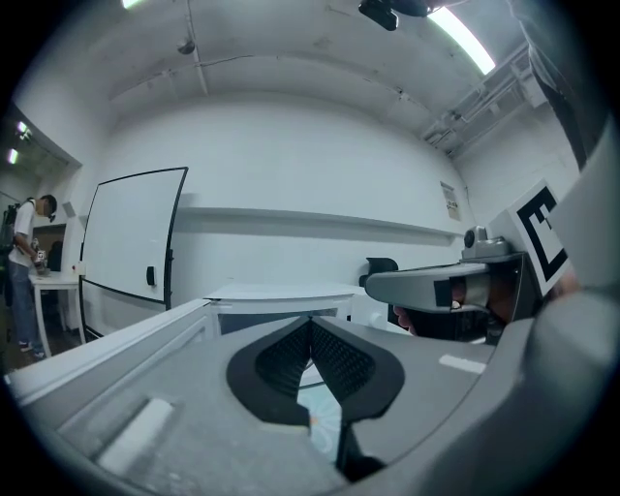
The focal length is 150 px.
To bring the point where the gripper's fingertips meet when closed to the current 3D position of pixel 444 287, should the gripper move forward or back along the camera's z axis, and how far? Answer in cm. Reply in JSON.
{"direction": "back", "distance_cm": 3.3}

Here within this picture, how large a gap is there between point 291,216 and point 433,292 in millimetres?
1118

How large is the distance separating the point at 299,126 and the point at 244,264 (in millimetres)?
1401

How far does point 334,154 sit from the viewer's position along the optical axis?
1.224m

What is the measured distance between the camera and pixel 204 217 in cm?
103.0

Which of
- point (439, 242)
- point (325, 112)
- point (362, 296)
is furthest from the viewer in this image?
point (439, 242)

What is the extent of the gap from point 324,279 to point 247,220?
774mm

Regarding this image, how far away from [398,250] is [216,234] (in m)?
1.674

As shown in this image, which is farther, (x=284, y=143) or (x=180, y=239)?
(x=284, y=143)

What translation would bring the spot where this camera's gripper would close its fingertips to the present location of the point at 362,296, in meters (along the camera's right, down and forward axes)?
(0.124, 0.074, 0.235)

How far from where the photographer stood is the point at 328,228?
123.2 centimetres

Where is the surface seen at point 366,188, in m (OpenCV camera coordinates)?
(0.512, -0.526, 1.226)

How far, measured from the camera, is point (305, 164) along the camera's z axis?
1.138 m

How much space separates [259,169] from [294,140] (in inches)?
17.97

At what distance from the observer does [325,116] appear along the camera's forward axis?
4.315 ft

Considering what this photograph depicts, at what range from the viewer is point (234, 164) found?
1.008 metres

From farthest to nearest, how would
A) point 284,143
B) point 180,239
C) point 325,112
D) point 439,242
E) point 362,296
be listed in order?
point 439,242, point 325,112, point 284,143, point 180,239, point 362,296

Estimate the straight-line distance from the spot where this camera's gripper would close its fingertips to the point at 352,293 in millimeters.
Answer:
282

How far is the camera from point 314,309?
326 millimetres

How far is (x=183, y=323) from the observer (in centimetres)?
14.1

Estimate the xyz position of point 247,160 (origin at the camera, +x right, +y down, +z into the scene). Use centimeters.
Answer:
(-50.9, -70.1, 103.6)

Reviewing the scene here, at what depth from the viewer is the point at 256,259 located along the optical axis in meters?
1.071

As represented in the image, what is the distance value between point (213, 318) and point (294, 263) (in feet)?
2.878

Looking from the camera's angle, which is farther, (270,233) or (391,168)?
(391,168)

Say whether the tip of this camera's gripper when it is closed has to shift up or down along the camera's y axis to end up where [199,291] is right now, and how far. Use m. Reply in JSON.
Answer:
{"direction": "down", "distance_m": 0.291}

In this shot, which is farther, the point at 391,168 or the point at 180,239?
the point at 391,168

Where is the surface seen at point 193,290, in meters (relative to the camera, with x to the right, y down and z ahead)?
(-0.901, 0.339, 0.927)
